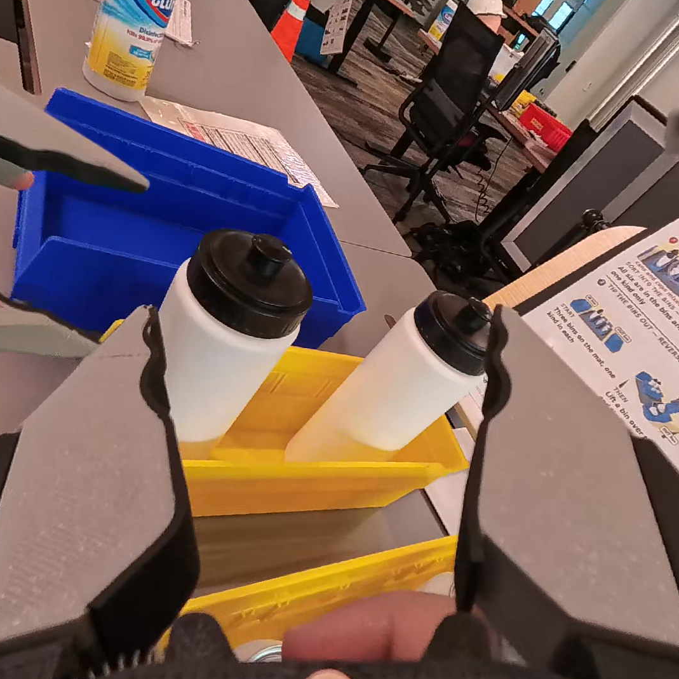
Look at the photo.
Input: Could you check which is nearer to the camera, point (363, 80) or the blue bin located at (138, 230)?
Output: blue bin located at (138, 230)
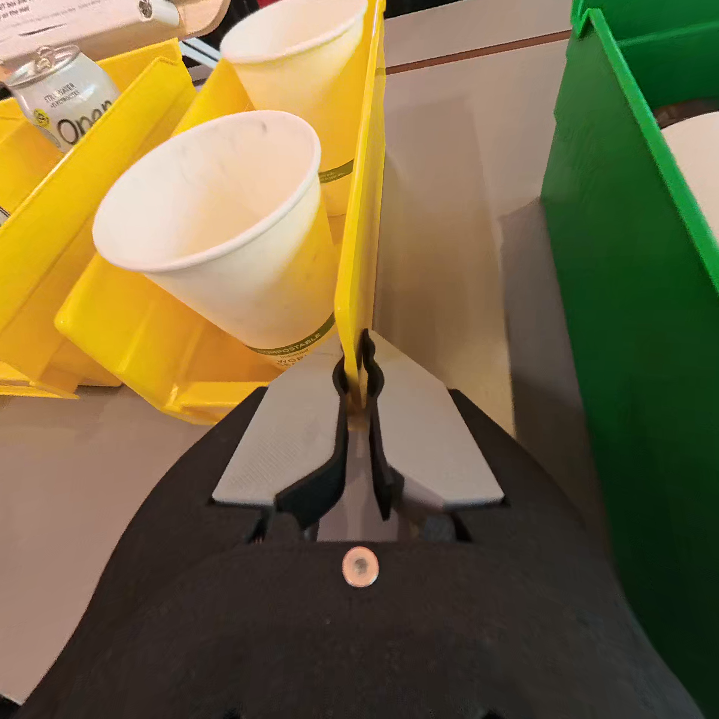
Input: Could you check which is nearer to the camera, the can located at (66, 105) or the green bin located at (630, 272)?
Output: green bin
